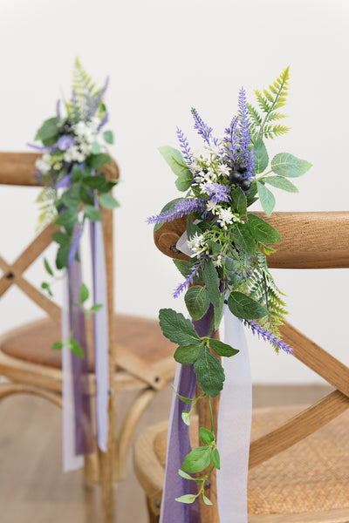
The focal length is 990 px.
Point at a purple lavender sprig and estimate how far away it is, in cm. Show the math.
Pixel: (178, 210)
Edges: (147, 222), (204, 200)
Apparent size = √((204 - 147)² + (222 - 200)²) = 61 px
Real size ≈ 6.5 cm
Distance = focal length · real size / apparent size = 990 · 6.5 / 61 = 105.5 cm
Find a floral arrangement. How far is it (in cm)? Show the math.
Pixel: (228, 246)
Edges: (193, 500), (242, 89)
Apparent size = √((242 - 193)² + (500 - 89)²) = 414 px
Real size ≈ 44.7 cm
Distance = focal length · real size / apparent size = 990 · 44.7 / 414 = 106.9 cm
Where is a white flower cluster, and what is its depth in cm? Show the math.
Pixel: (83, 140)
Edges: (70, 162), (95, 117)
Apparent size = √((95 - 70)² + (162 - 117)²) = 51 px
Real size ≈ 8.8 cm
Distance = focal length · real size / apparent size = 990 · 8.8 / 51 = 170.8 cm
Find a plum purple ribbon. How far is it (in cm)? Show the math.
Pixel: (79, 365)
Edges: (79, 466), (92, 224)
Apparent size = √((92 - 79)² + (466 - 224)²) = 242 px
Real size ≈ 44.1 cm
Distance = focal length · real size / apparent size = 990 · 44.1 / 242 = 180.4 cm
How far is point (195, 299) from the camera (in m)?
1.061
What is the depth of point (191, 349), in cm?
108.2
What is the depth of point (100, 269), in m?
1.742
